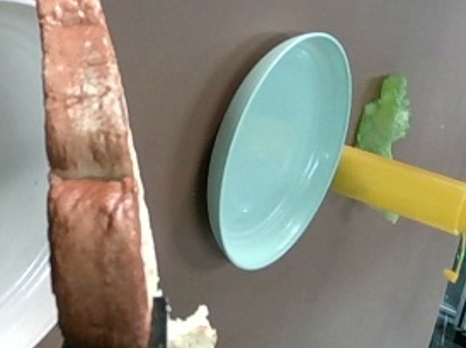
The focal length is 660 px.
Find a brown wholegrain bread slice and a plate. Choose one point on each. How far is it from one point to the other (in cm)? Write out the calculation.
Brown wholegrain bread slice: pixel (99, 226), depth ≈ 12.7 cm
Plate: pixel (281, 136), depth ≈ 55.7 cm
Difference in the image plane ≈ 11.5 cm
Depth difference = 55.7 - 12.7 = 43.0 cm
Straight-line distance = sqrt(difference in the image plane^2 + depth difference^2) = sqrt(11.5^2 + 43.0^2) = 44.5 cm
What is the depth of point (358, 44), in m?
0.64
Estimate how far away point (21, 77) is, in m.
0.31
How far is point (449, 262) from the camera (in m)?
1.32
